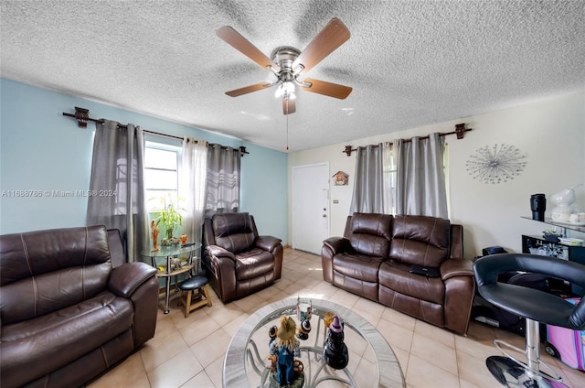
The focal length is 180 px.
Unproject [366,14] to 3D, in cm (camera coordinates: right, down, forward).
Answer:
(43, -106, 108)

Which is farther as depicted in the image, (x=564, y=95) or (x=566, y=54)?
(x=564, y=95)

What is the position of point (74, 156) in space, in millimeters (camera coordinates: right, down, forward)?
(-2398, -417, 2018)

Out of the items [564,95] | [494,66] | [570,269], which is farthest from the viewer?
[564,95]

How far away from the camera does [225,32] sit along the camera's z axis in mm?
969

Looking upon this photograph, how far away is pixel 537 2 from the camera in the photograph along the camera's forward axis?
1013 mm

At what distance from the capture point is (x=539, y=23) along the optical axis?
3.73ft

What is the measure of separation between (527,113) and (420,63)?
186 centimetres

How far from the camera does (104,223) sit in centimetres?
216

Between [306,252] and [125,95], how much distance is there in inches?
156

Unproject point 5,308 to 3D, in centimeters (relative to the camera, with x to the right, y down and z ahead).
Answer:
(-203, 81, 130)

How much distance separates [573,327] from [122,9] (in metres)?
3.11

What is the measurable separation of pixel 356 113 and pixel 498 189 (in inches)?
80.8

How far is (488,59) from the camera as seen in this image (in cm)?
145

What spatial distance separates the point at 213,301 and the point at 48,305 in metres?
1.37

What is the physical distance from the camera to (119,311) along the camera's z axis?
1440 millimetres

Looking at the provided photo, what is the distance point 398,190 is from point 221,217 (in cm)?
288

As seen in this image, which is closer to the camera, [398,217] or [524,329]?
[524,329]

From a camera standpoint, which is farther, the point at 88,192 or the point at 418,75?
the point at 88,192

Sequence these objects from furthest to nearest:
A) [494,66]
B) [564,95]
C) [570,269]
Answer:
[564,95]
[494,66]
[570,269]

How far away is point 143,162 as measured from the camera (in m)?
2.37

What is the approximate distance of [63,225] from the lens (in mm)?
1972

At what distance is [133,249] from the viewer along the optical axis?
230 centimetres
